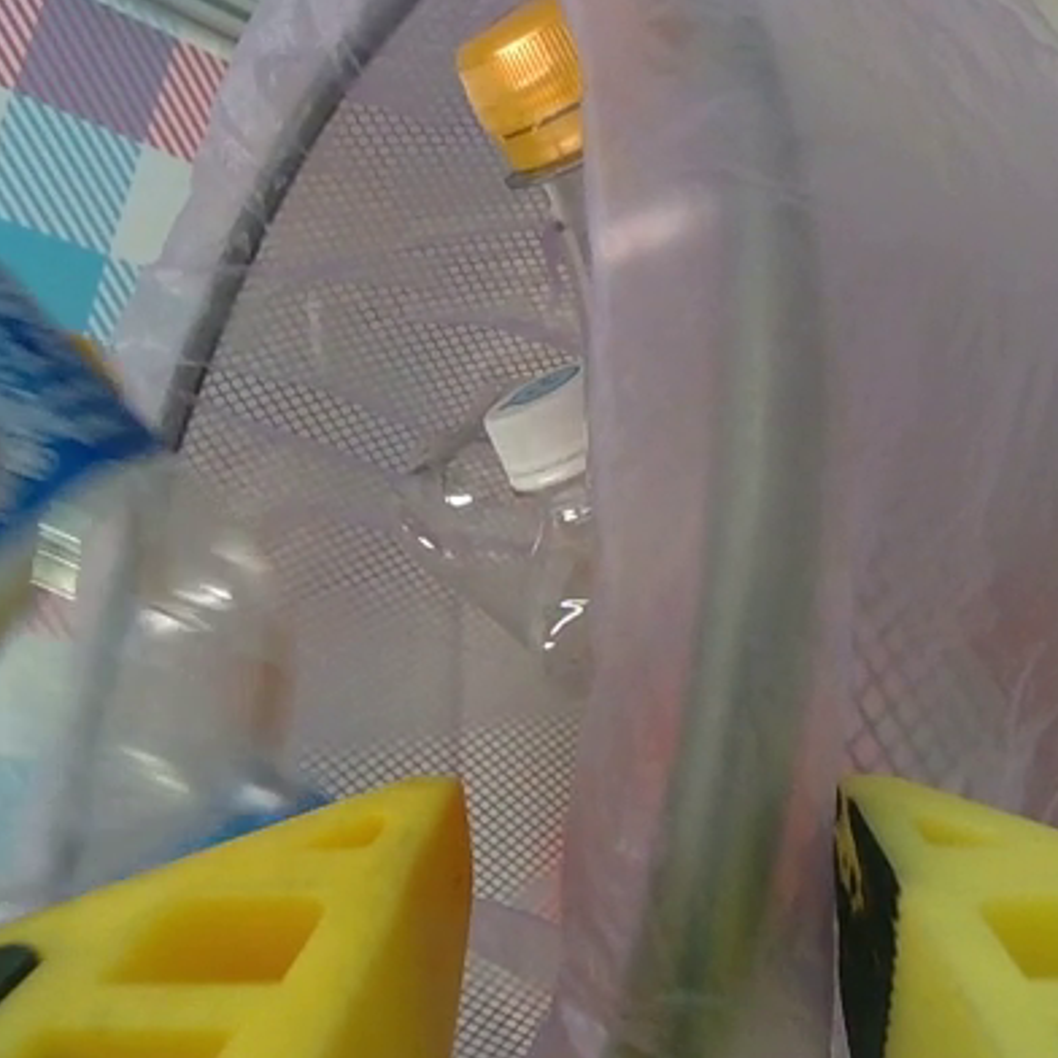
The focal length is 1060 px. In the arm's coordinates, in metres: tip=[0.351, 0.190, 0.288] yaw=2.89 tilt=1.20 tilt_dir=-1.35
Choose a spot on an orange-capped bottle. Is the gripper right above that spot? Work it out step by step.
Orange-capped bottle: pixel (522, 90)
Going straight down, the gripper lands: right of the image
Offset right in the image ≈ -0.006 m
Offset up in the image ≈ 0.087 m
Image right, in the arm's axes = (cos(yaw), sin(yaw)) = (cos(2.89), sin(2.89)) = (-0.969, 0.249)
Image up, in the arm's axes = (-sin(yaw), cos(yaw)) = (-0.249, -0.969)
Move = offset right × image right + offset up × image up = -0.006 × (-0.969, 0.249) + 0.087 × (-0.249, -0.969) = (-0.016, -0.086) m
New position = tip + move = (0.351, 0.190) + (-0.016, -0.086) = (0.335, 0.104) m
Distance to move = √((-0.016)² + (-0.086)²) = 0.087 m
Lined up (within 0.02 m)? 0.087 ≥ 0.02, so no
